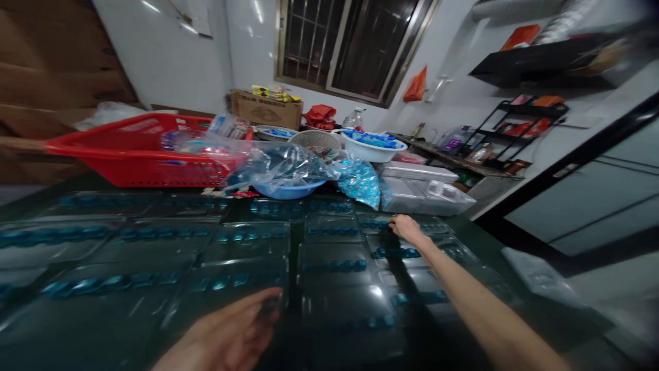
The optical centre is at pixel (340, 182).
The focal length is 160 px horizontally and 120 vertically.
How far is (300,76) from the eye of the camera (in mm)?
1660

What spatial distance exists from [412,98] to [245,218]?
238.0 cm

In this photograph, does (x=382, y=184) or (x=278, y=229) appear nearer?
(x=278, y=229)

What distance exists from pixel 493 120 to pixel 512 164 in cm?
53.4

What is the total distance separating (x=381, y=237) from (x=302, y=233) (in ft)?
0.71

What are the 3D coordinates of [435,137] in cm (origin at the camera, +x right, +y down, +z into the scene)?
(129.9, -81.4, 222.0)

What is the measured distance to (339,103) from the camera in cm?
179.5

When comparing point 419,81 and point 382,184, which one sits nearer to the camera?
point 382,184

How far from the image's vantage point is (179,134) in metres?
0.58

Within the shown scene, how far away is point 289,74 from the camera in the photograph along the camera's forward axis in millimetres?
1611

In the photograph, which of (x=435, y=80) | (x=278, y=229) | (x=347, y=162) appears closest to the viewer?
(x=278, y=229)

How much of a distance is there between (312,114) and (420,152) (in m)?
1.25

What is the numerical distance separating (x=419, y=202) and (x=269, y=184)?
1.543 feet

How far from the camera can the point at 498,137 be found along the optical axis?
55.40 inches

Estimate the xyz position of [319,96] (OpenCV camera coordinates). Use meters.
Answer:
(-0.216, -1.185, 1.696)

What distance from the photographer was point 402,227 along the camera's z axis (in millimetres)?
410

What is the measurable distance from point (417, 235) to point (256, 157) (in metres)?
0.44

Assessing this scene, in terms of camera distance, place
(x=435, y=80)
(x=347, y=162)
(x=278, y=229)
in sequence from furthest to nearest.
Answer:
(x=435, y=80)
(x=347, y=162)
(x=278, y=229)

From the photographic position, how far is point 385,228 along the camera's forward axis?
19.04 inches

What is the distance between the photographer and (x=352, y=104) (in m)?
1.90

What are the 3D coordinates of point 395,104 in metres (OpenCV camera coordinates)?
(0.697, -1.291, 2.042)

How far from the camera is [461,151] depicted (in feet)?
5.67
